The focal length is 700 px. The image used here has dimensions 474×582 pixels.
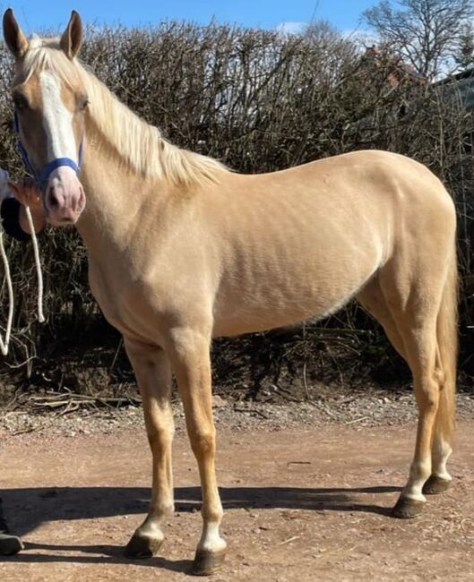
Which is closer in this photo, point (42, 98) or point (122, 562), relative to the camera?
point (42, 98)

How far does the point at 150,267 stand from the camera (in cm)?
297

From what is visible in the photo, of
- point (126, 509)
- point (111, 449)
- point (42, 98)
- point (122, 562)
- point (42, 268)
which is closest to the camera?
point (42, 98)

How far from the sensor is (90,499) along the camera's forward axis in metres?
3.90

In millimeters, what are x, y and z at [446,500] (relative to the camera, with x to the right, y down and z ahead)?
(1124, 1126, 3752)

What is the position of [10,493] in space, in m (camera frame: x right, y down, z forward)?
(-1.30, 1.16, 4.01)

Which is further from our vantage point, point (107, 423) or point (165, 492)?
point (107, 423)

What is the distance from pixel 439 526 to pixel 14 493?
7.67 feet

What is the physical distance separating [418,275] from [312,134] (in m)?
2.83

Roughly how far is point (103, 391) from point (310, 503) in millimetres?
2702

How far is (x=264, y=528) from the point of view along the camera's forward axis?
135 inches

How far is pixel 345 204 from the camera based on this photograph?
3.54m

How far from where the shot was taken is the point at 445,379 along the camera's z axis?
3910 millimetres

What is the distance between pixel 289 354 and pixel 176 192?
3.23 metres

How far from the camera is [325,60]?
20.8 ft

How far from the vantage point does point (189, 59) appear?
238 inches

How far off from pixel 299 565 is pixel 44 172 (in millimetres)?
1950

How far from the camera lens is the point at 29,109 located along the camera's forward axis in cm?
267

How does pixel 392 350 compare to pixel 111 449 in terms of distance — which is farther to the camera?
pixel 392 350

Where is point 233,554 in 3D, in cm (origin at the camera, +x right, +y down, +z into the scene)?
(-2, 119, 315)

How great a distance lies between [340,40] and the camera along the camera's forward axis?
21.2ft

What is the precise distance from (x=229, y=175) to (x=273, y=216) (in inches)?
12.5

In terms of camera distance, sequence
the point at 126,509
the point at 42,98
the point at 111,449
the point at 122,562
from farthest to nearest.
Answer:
the point at 111,449 → the point at 126,509 → the point at 122,562 → the point at 42,98
